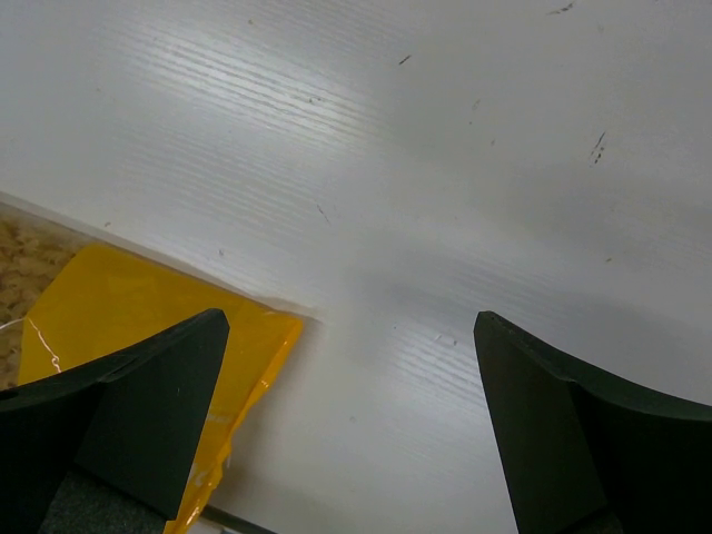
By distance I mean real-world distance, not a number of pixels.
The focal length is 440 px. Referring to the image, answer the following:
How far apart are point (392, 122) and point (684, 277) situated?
19.0 cm

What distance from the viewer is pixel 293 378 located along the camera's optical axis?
0.966 feet

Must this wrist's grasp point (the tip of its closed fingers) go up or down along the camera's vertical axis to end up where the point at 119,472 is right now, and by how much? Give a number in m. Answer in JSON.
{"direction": "down", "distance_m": 0.023}

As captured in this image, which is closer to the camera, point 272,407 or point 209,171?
point 209,171

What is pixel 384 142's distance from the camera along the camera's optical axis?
0.251m

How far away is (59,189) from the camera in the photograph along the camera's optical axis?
11.16 inches

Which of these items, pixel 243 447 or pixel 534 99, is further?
pixel 243 447

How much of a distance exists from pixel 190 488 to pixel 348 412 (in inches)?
4.20

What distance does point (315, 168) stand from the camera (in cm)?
25.9

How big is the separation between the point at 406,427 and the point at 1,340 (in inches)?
10.03

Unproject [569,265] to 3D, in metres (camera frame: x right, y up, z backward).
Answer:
(0.119, -0.001, -0.254)

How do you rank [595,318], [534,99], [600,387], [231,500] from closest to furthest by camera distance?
[600,387], [534,99], [595,318], [231,500]

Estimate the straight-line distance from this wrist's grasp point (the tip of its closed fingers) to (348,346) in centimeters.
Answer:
13.9

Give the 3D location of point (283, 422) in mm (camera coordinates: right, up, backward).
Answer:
(-58, -110, -304)

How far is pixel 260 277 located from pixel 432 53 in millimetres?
167

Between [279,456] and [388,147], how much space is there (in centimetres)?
22.6

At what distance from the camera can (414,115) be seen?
24.5 cm

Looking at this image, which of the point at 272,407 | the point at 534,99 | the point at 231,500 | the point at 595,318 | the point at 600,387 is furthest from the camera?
the point at 231,500

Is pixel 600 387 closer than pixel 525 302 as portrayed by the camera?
Yes

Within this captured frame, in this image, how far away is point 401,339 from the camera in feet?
0.912

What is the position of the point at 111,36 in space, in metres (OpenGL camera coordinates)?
(-0.151, 0.135, -0.256)

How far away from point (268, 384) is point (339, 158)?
14.4 centimetres

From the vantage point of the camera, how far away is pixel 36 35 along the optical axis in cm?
26.2

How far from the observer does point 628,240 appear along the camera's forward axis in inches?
9.72

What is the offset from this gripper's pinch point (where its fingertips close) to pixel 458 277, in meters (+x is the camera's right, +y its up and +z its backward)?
(0.062, 0.011, -0.115)

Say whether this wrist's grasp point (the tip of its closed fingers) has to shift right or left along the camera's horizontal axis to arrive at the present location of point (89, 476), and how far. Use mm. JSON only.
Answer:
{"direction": "left", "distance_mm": 44}

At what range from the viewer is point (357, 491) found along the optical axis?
1.018 ft
